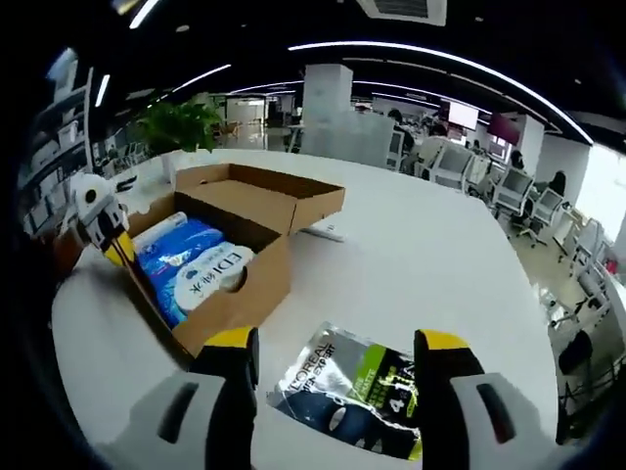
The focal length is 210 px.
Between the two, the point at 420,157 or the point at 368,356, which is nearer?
the point at 368,356

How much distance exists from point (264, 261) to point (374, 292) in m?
0.162

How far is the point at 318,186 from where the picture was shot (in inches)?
13.99

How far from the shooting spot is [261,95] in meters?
4.435

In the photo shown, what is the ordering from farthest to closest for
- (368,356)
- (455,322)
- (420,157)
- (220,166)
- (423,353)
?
(420,157) → (220,166) → (455,322) → (368,356) → (423,353)

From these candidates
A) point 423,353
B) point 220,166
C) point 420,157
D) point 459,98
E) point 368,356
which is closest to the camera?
point 423,353

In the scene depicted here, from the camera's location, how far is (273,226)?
9.31 inches

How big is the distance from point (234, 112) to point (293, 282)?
618.2 centimetres

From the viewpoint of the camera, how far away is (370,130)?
866 mm

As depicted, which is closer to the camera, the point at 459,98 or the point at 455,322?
the point at 455,322

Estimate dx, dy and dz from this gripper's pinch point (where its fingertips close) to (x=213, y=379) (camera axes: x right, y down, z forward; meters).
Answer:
(-0.053, -0.005, -0.074)

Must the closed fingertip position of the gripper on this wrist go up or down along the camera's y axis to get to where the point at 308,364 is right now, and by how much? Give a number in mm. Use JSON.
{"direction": "down", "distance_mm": 74}

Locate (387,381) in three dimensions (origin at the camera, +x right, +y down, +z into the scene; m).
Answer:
(0.062, 0.145, 0.169)

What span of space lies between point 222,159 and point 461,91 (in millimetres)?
5537

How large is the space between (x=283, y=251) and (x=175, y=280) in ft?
0.457

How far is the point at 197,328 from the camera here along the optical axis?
0.127 m

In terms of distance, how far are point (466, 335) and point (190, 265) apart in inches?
14.51

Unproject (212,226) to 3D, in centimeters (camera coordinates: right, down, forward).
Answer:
(-17.8, -2.0, 28.4)

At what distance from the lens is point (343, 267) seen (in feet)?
1.044

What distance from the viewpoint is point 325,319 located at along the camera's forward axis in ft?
0.787

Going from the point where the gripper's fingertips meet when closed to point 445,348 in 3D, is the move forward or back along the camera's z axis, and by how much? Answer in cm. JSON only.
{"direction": "back", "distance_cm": 5.2}

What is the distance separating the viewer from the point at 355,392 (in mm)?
158

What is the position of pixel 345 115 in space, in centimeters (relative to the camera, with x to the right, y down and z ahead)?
(9.0, -61.3, 88.1)

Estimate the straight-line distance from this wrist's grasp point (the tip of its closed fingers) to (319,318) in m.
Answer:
0.122

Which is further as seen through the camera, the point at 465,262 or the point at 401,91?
the point at 401,91

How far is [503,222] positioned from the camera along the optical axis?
2114 mm

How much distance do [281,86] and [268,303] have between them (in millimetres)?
5938
